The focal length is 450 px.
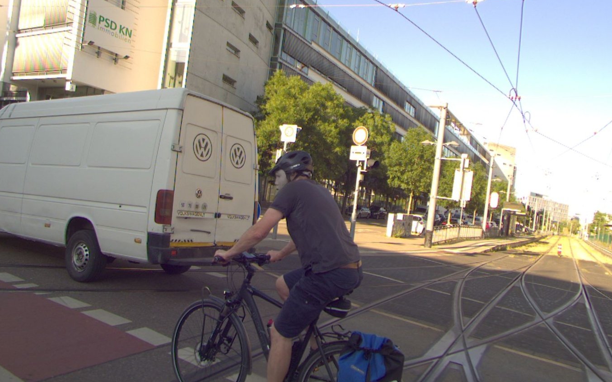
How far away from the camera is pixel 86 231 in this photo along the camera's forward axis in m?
6.19

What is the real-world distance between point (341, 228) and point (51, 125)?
5959 millimetres

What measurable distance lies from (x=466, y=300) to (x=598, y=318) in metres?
2.59

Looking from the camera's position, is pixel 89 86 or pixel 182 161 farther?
pixel 89 86

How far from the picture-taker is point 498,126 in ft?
65.5

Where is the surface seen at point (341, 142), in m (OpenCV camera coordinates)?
(3.15, -4.11, 39.56)

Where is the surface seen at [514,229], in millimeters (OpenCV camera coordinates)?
(25964, 4615, 55821)

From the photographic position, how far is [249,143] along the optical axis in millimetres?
6143

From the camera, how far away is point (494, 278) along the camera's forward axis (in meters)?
12.9

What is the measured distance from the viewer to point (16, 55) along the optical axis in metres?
33.8

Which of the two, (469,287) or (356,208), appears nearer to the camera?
(356,208)

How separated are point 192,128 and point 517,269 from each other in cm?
1556

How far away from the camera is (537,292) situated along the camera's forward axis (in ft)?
36.9

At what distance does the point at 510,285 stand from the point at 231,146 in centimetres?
948

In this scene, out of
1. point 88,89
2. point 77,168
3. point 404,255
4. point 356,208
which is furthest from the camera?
point 88,89

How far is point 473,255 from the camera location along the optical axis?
67.1ft

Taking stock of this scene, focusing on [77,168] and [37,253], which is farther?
[37,253]

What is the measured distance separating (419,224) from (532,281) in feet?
63.1

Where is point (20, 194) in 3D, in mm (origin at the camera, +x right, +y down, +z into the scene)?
(-4377, 44, 6764)

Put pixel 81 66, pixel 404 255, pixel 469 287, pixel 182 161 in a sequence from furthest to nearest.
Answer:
pixel 81 66 > pixel 404 255 > pixel 469 287 > pixel 182 161

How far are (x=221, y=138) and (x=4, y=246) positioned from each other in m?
5.34

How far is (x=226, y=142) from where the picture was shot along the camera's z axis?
5736 millimetres

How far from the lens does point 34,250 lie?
8169 mm
